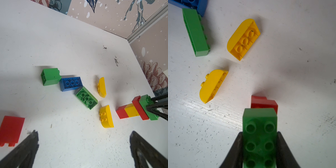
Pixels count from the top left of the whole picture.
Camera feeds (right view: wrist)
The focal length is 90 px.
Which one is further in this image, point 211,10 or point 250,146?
point 211,10

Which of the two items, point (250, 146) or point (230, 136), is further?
point (230, 136)

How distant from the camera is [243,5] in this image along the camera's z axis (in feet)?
0.60

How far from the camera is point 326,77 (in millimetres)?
197

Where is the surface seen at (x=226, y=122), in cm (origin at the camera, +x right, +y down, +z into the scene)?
(-5.6, 7.8, 21.2)

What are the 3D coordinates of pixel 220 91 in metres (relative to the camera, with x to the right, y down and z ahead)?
(-0.064, 0.014, 0.204)

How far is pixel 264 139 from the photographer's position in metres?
0.08

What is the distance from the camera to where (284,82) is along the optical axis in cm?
20.0

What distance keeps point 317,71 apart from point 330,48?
2.16 inches

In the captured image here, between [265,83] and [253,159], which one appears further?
[265,83]

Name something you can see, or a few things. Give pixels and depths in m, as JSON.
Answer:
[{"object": "green brick", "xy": [260, 122], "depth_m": 0.083}]

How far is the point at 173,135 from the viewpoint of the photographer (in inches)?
8.57

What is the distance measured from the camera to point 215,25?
0.618ft

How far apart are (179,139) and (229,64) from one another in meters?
0.18

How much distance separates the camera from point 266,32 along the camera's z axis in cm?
18.8

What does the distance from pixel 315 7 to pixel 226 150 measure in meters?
0.34

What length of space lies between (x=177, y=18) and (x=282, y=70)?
0.729ft

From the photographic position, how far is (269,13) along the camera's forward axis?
18.4 centimetres
